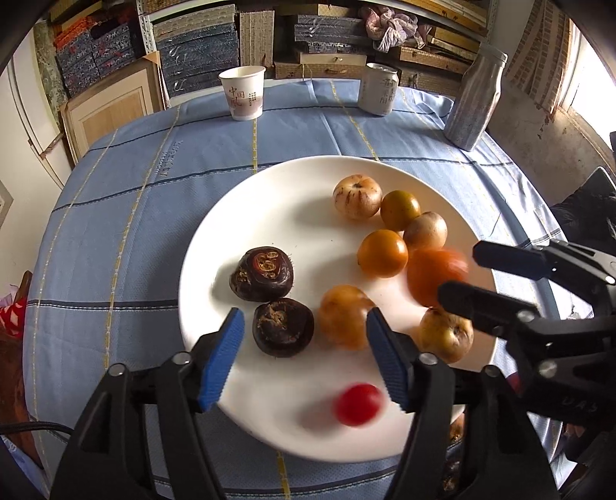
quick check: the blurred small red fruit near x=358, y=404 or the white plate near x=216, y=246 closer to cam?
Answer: The blurred small red fruit, I think.
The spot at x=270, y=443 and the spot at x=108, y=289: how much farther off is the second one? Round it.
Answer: Roughly 8 cm.
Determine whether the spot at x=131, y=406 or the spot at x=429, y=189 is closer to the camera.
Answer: The spot at x=131, y=406 is in front.
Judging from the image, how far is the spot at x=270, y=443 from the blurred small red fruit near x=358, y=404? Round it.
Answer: 6 cm or so.
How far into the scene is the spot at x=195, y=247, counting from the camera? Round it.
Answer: Depth: 16 cm.
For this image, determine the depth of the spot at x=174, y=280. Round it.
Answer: 19 cm or so.
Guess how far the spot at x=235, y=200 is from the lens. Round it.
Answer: 19 cm or so.
